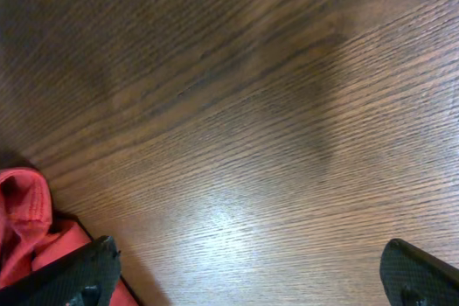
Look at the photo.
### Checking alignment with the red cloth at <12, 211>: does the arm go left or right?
left

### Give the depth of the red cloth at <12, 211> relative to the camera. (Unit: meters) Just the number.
0.20

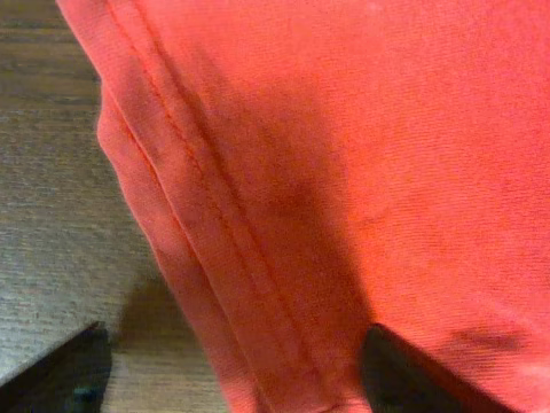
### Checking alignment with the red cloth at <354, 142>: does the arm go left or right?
right

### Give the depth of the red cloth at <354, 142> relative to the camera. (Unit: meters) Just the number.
0.10

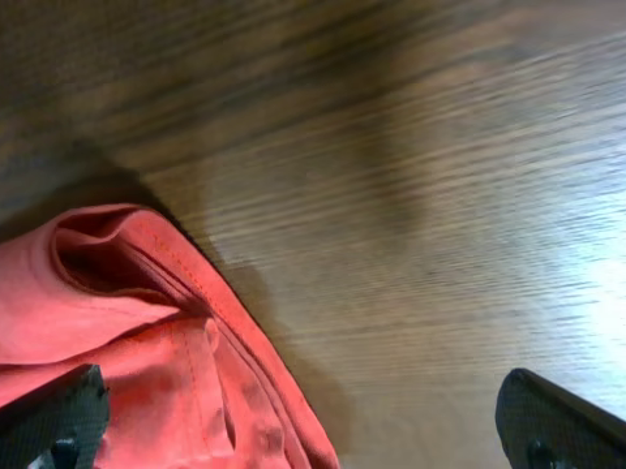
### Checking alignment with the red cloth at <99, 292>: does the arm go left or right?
left

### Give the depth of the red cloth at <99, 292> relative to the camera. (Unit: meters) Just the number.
0.14

